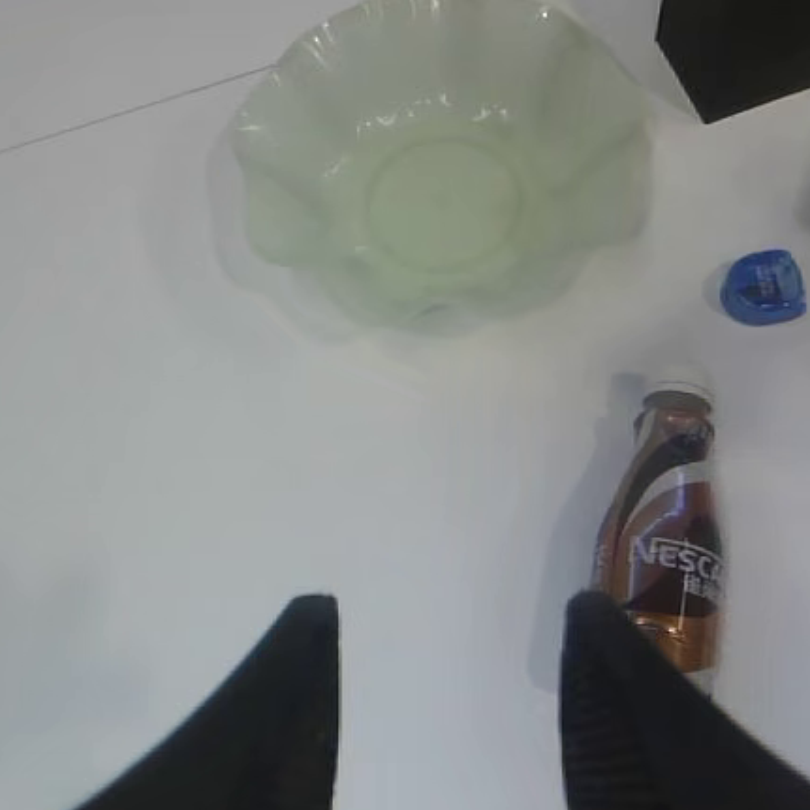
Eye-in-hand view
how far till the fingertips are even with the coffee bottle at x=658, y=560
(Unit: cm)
25.0
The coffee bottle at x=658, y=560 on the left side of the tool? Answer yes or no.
no
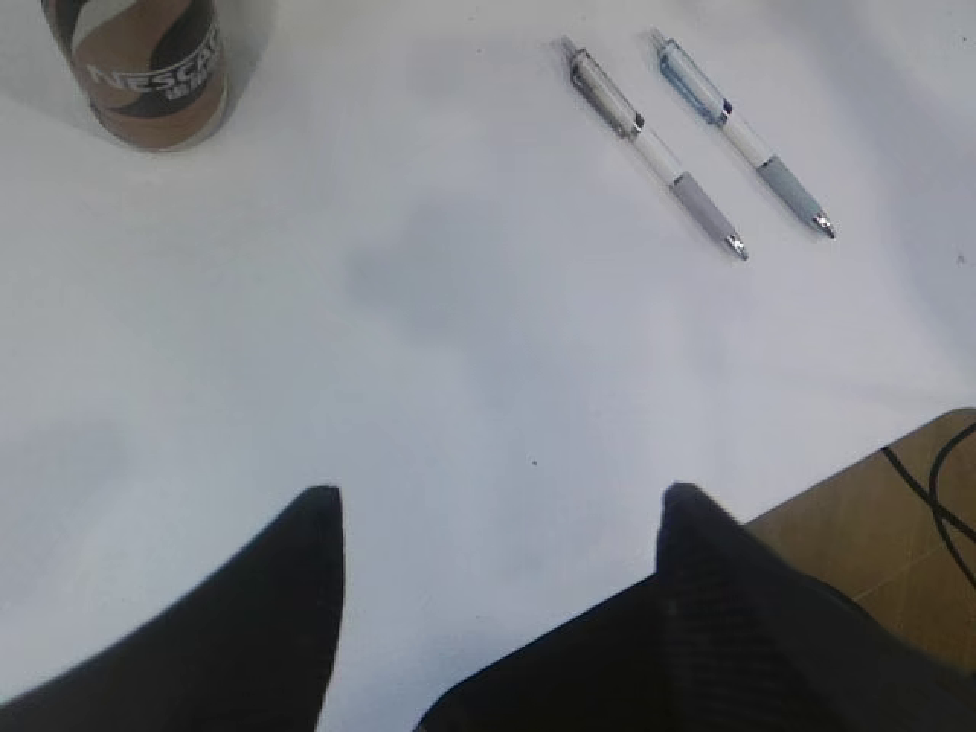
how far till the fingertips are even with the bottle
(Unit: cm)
18.1
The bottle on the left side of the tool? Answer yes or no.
yes
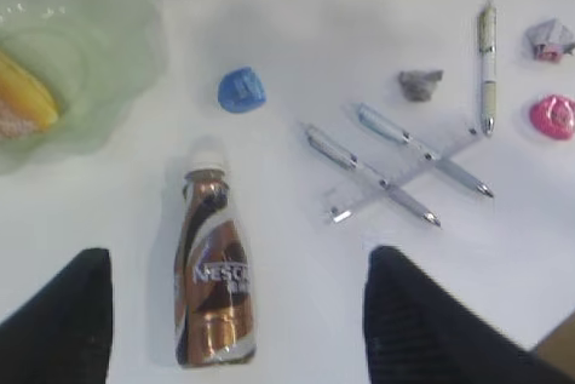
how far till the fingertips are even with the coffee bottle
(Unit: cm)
25.2
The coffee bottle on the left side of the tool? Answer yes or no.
yes
